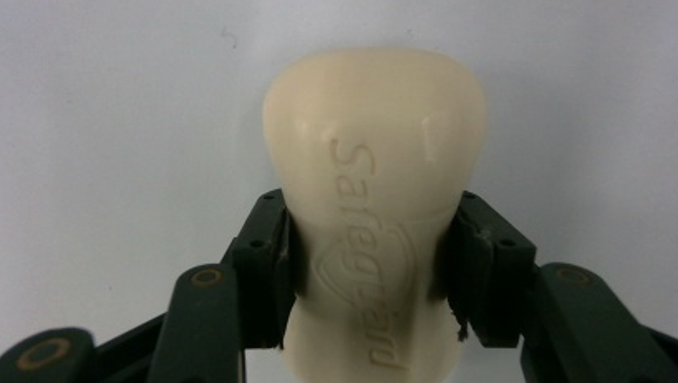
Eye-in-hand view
What is the depth value of the cream soap bar at (x=375, y=156)?
70 millimeters.
When you look at this photo, can you tell me which of the two, point (x=332, y=193) or point (x=226, y=188), is positioned farther away from the camera that took it?
Point (x=226, y=188).
How far off is point (x=474, y=267) from the cream soap bar at (x=375, y=156)?
32 millimeters.
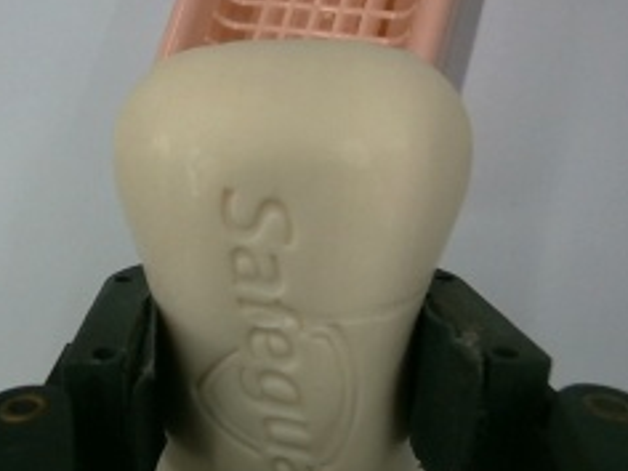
What is the depth value of the soap at (x=288, y=278)?
73 millimeters.
When you look at this photo, can you tell me which of the two, point (x=184, y=115) or point (x=99, y=65), is positioned farther away from the camera that took it?
Point (x=99, y=65).
How far off is the soap at (x=288, y=278) from point (x=530, y=203)?
142 millimeters.
